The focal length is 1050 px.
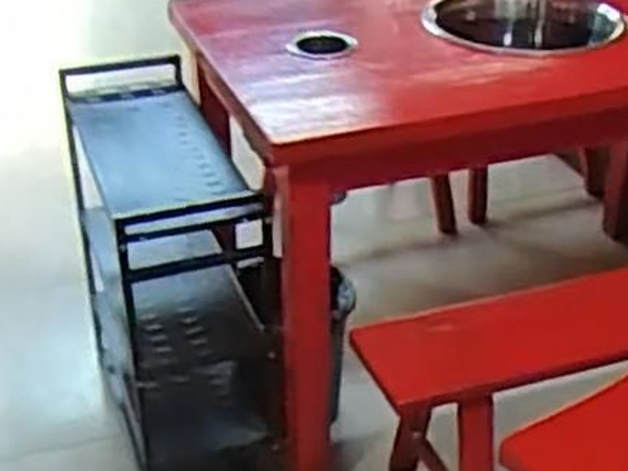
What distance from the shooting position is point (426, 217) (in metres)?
2.68

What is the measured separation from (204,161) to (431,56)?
0.44 metres

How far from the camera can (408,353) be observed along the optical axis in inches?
63.49

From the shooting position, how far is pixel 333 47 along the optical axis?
176.7 cm

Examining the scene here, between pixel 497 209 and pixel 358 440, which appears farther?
pixel 497 209

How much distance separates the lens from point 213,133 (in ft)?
5.92

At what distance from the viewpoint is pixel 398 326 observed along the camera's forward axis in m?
1.65

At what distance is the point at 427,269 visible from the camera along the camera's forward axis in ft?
8.37

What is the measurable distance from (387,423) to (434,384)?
1.348 feet

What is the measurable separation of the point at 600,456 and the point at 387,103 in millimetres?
634

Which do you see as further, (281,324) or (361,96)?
(281,324)

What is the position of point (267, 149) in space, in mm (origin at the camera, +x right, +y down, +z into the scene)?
(-69, -128, 1569)

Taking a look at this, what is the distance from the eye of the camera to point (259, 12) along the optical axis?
2035 mm

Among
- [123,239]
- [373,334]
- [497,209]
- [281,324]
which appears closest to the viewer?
[123,239]

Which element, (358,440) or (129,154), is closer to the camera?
(129,154)

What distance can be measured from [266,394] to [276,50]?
1.939 feet

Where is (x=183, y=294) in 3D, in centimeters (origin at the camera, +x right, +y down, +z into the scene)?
(-21.7, 9.9, 174.8)

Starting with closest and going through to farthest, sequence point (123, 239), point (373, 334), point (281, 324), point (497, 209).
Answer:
point (123, 239)
point (373, 334)
point (281, 324)
point (497, 209)

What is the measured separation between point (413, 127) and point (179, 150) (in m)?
0.43

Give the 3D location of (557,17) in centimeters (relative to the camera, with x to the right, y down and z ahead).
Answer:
(46.0, -41.1, 199.2)

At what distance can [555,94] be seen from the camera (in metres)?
1.62

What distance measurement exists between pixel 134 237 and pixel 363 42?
0.66 m

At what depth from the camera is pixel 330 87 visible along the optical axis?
171.4cm
